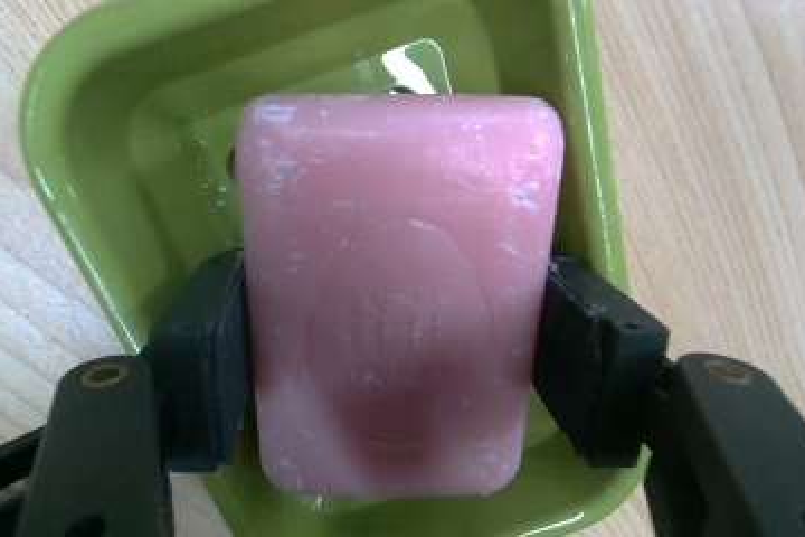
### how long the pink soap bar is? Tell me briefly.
6.6 cm end to end.

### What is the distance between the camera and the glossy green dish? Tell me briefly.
I'd estimate 8.4 cm.

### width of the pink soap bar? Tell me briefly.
Close to 4.7 cm.

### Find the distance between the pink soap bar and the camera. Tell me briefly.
Its depth is about 7.0 cm.

